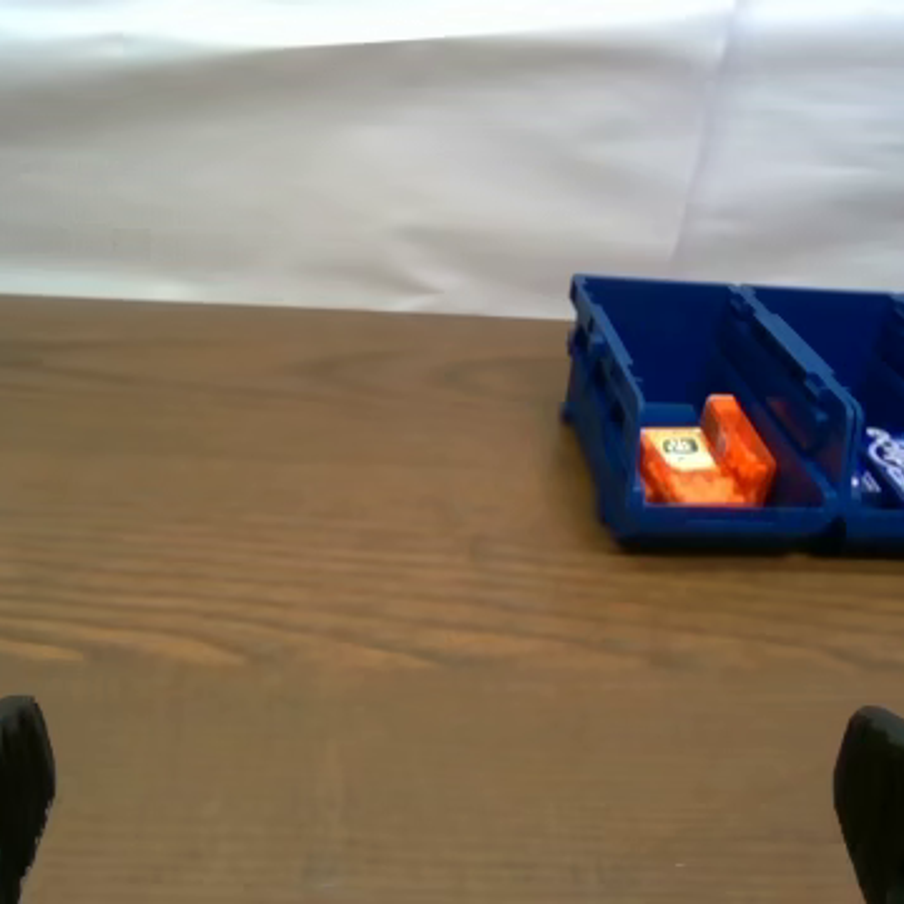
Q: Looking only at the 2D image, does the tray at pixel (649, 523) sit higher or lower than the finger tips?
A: In the 2D image, the tray at pixel (649, 523) appears higher than the finger tips.
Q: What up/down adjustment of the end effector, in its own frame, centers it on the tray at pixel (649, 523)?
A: It's 11.7cm down.
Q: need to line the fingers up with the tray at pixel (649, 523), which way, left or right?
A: Right, that's it.
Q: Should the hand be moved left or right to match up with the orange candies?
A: Confirmed: right.
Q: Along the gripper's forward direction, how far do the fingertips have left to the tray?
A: 24.7cm in the pointing direction.
